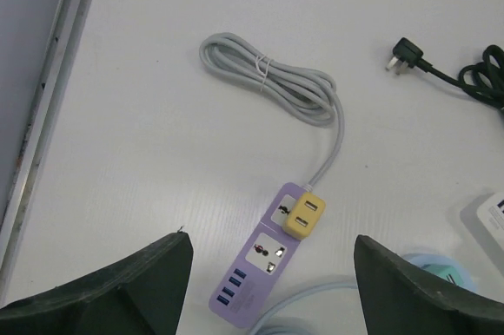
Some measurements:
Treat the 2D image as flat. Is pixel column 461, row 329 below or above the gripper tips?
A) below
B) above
A)

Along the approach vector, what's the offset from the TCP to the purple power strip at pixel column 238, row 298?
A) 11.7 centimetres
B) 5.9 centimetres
B)

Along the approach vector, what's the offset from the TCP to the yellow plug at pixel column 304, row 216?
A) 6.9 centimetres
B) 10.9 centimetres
B)

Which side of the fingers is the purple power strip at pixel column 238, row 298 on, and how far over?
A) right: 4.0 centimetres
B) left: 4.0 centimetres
B)

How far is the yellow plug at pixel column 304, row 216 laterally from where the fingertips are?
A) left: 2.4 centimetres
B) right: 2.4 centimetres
B)

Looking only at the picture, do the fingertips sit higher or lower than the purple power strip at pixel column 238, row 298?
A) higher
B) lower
A)

